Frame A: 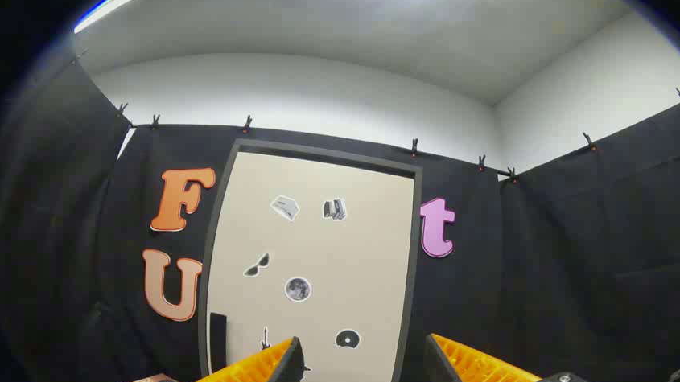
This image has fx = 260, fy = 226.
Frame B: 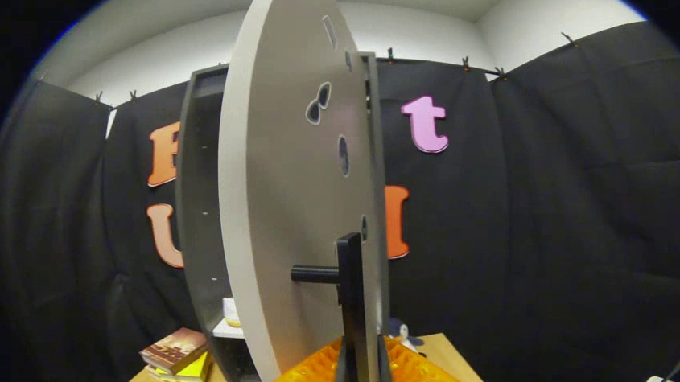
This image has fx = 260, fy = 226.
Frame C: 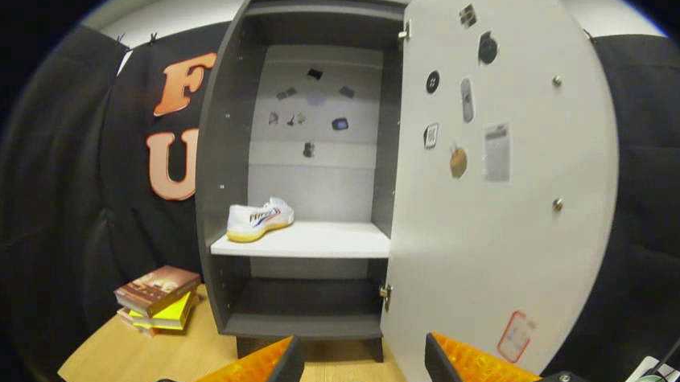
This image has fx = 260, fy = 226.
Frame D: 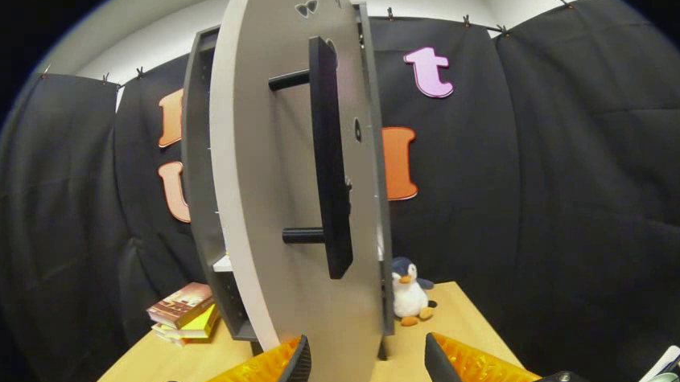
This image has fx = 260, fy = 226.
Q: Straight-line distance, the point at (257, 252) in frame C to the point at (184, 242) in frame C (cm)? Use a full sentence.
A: As the crow flies, the point at (257, 252) in frame C to the point at (184, 242) in frame C is 50.0cm.
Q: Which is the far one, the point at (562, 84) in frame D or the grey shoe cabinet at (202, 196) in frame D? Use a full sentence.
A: Seen from the camera, of the point at (562, 84) in frame D and the grey shoe cabinet at (202, 196) in frame D the further one is the point at (562, 84) in frame D.
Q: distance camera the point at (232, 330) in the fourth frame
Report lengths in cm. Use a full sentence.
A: The distance between the camera and the point at (232, 330) in the fourth frame comes out to 49.5cm.
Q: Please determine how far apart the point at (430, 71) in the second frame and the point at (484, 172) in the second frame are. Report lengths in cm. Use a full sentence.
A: The direct distance between the point at (430, 71) in the second frame and the point at (484, 172) in the second frame works out to 40.7cm.
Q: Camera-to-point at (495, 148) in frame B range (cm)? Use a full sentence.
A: The point at (495, 148) in frame B lies at roughly 72.1cm from the camera.
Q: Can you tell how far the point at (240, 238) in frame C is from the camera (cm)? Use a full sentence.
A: The point at (240, 238) in frame C sits 34.8cm from the camera.
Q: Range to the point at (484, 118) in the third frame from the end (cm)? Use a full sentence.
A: The distance between the camera and the point at (484, 118) in the third frame from the end comes out to 72.8cm.
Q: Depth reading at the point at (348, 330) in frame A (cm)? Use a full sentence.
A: Along the camera's viewing axis, the point at (348, 330) in frame A is 37.5cm out.
